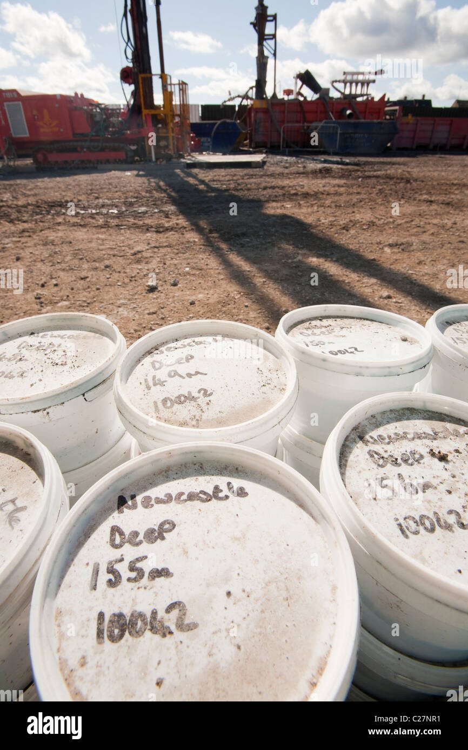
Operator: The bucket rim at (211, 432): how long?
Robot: Maybe 20.0 cm.
